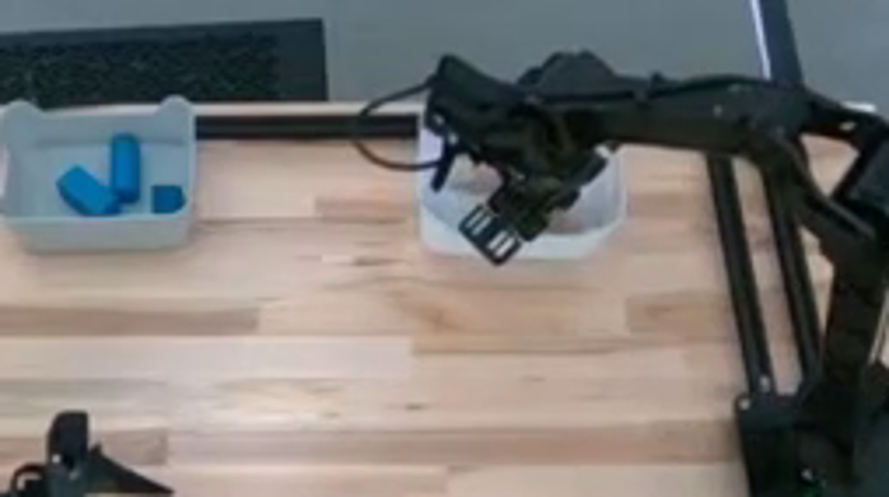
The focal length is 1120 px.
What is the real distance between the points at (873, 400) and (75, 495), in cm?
64.0
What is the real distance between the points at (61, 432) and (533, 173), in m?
0.44
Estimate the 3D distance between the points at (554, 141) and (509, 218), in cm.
17.6
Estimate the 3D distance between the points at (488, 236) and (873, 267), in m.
0.37
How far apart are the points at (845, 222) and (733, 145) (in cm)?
8.8
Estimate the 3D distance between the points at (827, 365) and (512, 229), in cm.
29.2
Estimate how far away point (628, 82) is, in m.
0.83
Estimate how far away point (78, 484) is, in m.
0.83
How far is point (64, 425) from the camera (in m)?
0.90
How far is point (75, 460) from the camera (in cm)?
91.7
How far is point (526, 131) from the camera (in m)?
0.87
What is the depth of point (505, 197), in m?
1.07
